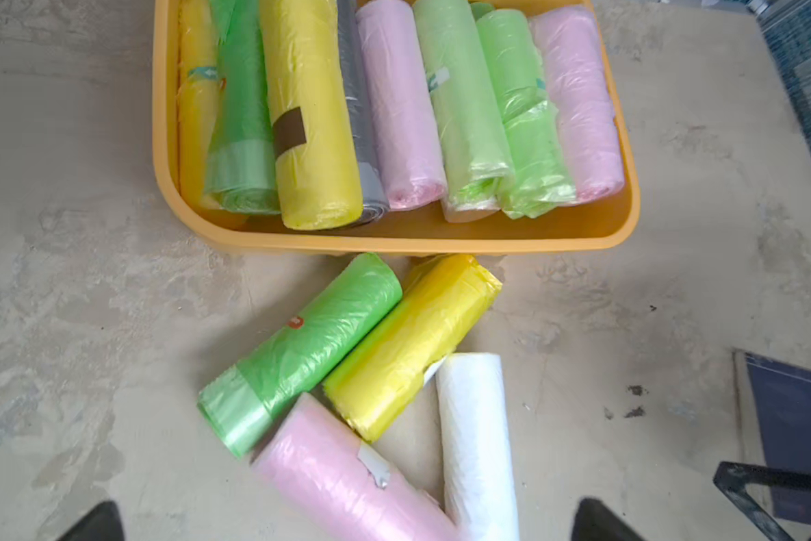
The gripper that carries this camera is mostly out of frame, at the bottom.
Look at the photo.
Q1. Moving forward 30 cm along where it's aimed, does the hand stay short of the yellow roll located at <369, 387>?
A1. no

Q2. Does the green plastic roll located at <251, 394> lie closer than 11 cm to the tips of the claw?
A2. no

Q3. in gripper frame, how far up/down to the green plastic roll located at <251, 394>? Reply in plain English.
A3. You'd move 10.1 cm down.

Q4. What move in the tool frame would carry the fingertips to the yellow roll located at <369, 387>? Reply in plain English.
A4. Move 1.2 cm to the right, 10.9 cm down and 15.9 cm forward.

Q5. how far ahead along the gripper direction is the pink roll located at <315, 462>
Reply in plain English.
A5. Approximately 12.1 cm.

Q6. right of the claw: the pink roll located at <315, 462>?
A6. no

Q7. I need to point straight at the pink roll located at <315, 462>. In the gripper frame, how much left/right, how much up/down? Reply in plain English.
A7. To line the gripper up with the pink roll located at <315, 462> in its own frame, it should move 2.0 cm to the left and 12.6 cm down.

